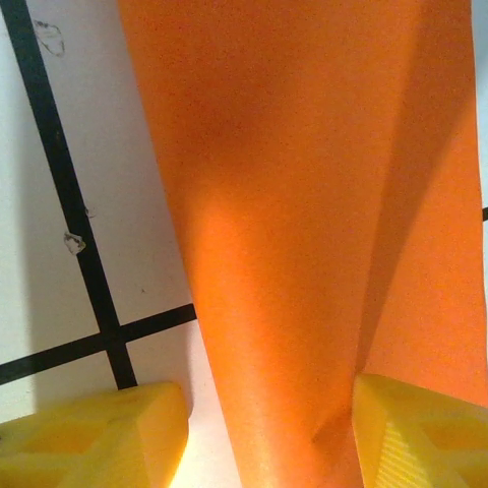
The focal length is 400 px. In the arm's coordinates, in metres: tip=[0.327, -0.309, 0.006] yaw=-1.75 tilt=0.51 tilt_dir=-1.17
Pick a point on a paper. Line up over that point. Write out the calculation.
Paper: at (317, 203)
Spot straight below the gripper: (260, 392)
Error right in the picture ≈ 0.014 m
Error up in the picture ≈ 0.043 m
Picture right, in the arm's axes = (cos(yaw), sin(yaw)) = (cos(-1.75), sin(-1.75)) = (-0.178, -0.984)
Picture up, in the arm's axes = (-sin(yaw), cos(yaw)) = (0.984, -0.178)
Move = error right × picture right + error up × picture up = 0.014 × (-0.178, -0.984) + 0.043 × (0.984, -0.178) = (0.040, -0.021) m
New position = tip + move = (0.327, -0.309) + (0.040, -0.021) = (0.367, -0.330) m
Length of the move = √(0.040² + (-0.021)²) = 0.045 m
Lined up to begin with (within 0.02 m)? 0.045 ≥ 0.02, so no
